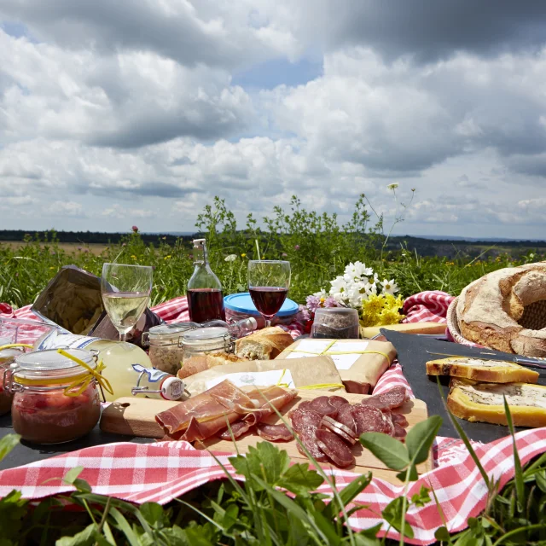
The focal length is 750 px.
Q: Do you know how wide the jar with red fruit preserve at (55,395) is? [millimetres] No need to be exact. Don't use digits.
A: One hundred seven millimetres
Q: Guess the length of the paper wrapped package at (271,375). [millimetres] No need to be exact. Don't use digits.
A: Two hundred five millimetres
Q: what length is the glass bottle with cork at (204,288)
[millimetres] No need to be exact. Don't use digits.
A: One hundred thirty-five millimetres
